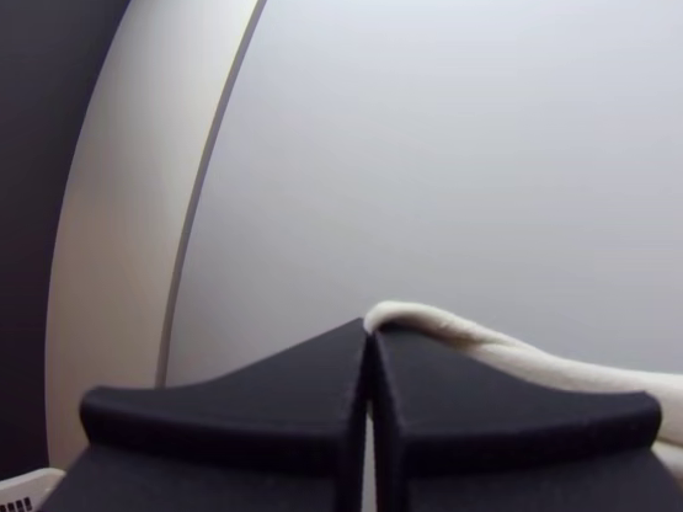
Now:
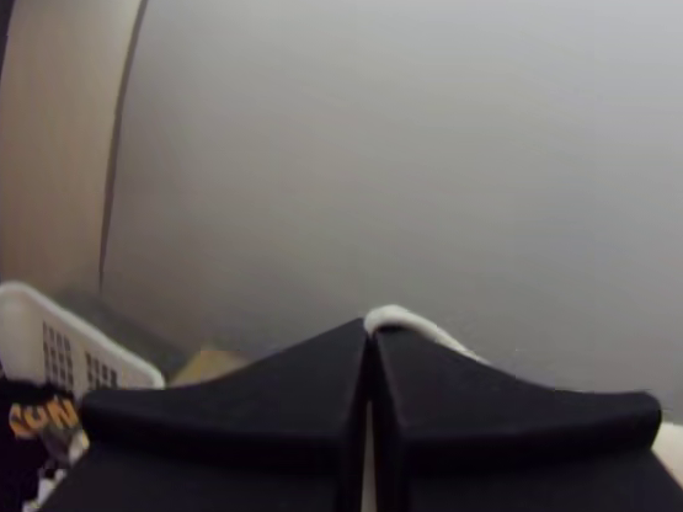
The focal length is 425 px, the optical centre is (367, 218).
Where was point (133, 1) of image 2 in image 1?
[186, 208]
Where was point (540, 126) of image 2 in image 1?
[608, 351]
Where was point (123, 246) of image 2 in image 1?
hidden
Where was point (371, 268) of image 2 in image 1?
hidden
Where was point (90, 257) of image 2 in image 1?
hidden
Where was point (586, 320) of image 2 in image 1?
out of view
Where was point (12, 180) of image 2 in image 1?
[71, 352]
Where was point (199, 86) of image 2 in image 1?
[254, 310]
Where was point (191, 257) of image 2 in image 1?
hidden
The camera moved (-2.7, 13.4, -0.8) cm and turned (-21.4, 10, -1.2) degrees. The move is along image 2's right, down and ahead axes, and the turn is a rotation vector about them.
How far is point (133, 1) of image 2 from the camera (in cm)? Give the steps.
Same point in image 1: (186, 208)
Lens distortion: too large to triangulate
Depth ≈ 72.3 cm
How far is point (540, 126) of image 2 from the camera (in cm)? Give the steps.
Same point in image 1: (608, 351)
Lens distortion: too large to triangulate
Depth ≈ 63.8 cm
